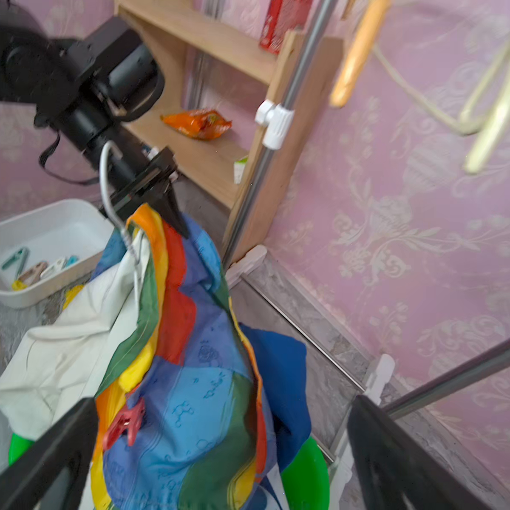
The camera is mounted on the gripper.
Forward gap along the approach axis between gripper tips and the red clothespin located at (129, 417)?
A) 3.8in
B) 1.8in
A

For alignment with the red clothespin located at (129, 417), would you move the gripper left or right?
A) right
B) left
B

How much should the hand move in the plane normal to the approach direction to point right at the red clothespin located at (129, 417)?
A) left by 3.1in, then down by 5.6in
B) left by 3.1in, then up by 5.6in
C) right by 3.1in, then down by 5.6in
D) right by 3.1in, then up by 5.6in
A

